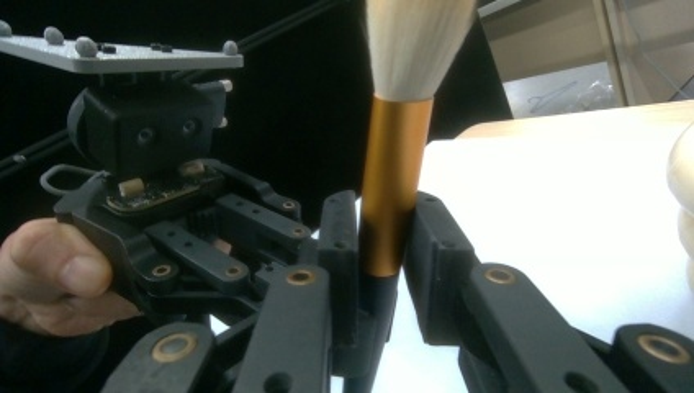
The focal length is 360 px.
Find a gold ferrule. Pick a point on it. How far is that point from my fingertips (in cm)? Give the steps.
Where the fingertips would meet: pixel (374, 223), depth ≈ 11.2 cm
Gold ferrule: pixel (398, 128), depth ≈ 8.4 cm
Forward = object depth - fingertip depth = 8.4 - 11.2 = -2.8 cm
Right of the fingertips ≈ 0.3 cm
Down from the fingertips ≈ -2.5 cm
Total distance = sqrt(forward^2 + right^2 + down^2) = sqrt((-2.8)^2 + 0.3^2 + (-2.5)^2) = 3.8 cm
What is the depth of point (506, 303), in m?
0.06
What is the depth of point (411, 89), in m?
0.08
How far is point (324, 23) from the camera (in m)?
1.25
